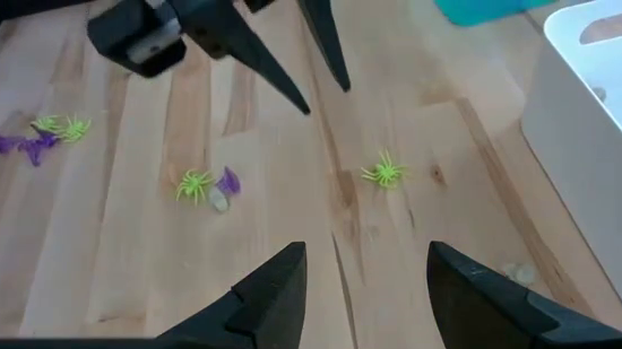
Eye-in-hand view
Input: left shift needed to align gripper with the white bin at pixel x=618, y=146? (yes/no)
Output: no
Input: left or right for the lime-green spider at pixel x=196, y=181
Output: left
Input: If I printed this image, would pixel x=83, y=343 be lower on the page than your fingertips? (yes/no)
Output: yes
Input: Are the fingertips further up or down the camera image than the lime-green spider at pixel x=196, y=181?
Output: down
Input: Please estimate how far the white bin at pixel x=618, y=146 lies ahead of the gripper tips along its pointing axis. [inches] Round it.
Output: around 3 inches
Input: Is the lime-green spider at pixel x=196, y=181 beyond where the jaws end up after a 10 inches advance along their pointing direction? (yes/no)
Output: no
